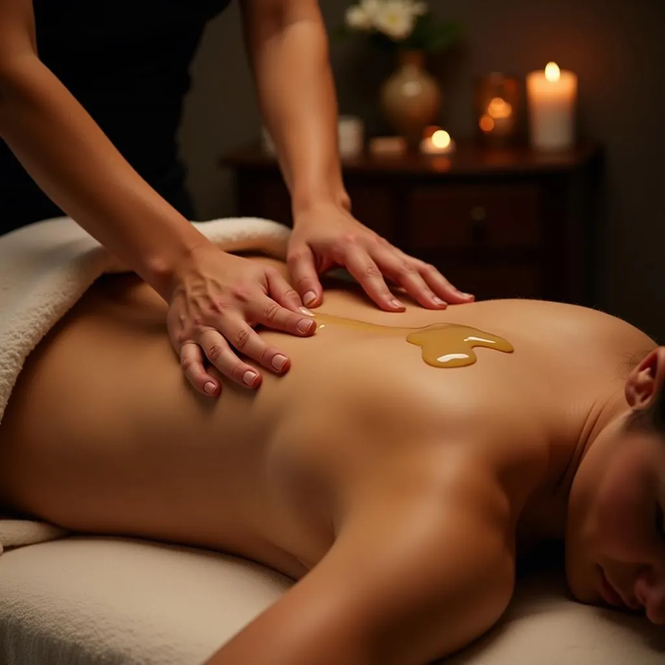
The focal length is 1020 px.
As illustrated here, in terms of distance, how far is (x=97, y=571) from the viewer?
1095 millimetres

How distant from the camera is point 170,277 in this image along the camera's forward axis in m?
1.24

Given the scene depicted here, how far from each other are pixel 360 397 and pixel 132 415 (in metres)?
0.30

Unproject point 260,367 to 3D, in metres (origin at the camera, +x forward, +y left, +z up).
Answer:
(1.13, 0.08, -0.04)

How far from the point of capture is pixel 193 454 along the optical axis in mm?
1126

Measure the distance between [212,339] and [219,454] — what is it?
5.2 inches

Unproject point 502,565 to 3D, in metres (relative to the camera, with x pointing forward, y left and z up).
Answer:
(0.95, -0.16, -0.22)

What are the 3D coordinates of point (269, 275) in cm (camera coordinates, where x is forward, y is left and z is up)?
(123, 8, 7)

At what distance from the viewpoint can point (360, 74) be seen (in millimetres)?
3307

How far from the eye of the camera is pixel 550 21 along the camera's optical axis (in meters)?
3.14

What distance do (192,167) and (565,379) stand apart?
2561mm

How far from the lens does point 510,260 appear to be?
111 inches

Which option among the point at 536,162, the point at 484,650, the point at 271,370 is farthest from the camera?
the point at 536,162

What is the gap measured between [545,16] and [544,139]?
0.44 meters

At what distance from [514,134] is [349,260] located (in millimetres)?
2003

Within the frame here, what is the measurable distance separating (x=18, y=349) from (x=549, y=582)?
0.66 meters

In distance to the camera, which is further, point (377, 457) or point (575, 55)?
point (575, 55)

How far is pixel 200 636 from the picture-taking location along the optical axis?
0.96 metres

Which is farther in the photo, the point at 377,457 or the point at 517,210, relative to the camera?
the point at 517,210

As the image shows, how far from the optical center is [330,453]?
100cm

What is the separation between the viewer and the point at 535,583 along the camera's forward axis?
1.09 meters

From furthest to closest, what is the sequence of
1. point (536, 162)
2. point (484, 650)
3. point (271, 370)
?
point (536, 162) > point (271, 370) > point (484, 650)
